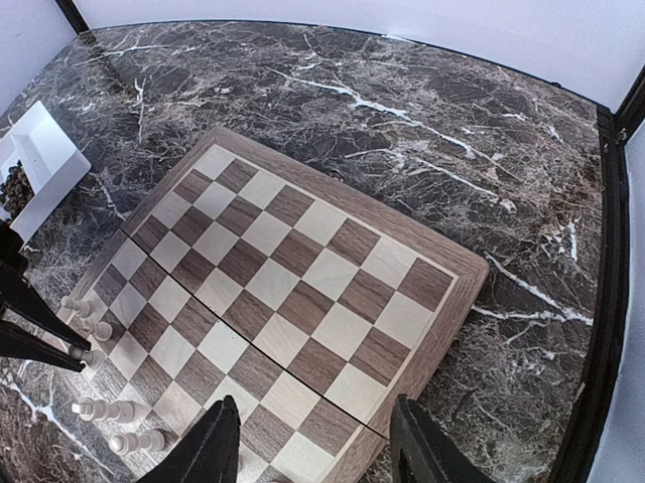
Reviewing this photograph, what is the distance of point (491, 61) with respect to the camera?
385 mm

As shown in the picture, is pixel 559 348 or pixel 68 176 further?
pixel 68 176

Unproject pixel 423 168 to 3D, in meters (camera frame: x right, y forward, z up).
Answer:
(0.103, 0.304, 0.068)

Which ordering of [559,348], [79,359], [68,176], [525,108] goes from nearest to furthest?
[79,359]
[559,348]
[525,108]
[68,176]

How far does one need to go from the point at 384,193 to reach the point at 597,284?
213mm

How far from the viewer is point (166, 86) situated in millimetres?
429

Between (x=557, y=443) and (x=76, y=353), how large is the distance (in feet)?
1.159

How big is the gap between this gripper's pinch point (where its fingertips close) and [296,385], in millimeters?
128

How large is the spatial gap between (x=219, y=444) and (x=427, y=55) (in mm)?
452

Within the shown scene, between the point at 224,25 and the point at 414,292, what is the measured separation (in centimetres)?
52.0

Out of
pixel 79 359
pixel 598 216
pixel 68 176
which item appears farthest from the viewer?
pixel 68 176

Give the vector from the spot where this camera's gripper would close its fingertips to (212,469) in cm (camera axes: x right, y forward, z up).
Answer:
(-2.6, -2.2, -0.5)

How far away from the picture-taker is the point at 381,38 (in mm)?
407

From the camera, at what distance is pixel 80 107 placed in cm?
45.9

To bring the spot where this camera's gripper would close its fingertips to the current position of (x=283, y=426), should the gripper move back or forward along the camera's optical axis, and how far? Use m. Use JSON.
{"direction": "forward", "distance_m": 0.109}

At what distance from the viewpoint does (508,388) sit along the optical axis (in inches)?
8.33

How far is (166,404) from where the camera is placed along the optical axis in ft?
0.713

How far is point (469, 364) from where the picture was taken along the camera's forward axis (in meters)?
0.225

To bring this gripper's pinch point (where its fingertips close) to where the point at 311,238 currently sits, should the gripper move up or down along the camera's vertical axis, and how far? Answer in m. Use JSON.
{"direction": "up", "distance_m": 0.054}

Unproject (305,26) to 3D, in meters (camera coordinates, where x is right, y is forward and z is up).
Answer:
(-0.011, 0.447, 0.321)

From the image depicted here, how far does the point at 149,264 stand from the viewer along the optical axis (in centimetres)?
27.0

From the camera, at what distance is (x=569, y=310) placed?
227 millimetres

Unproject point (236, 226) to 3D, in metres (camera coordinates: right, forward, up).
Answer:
(-0.062, 0.274, 0.012)

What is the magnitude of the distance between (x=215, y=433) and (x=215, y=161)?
27.4 cm

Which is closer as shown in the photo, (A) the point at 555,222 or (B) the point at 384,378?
(B) the point at 384,378

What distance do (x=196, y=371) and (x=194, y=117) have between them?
297mm

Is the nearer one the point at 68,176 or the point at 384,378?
the point at 384,378
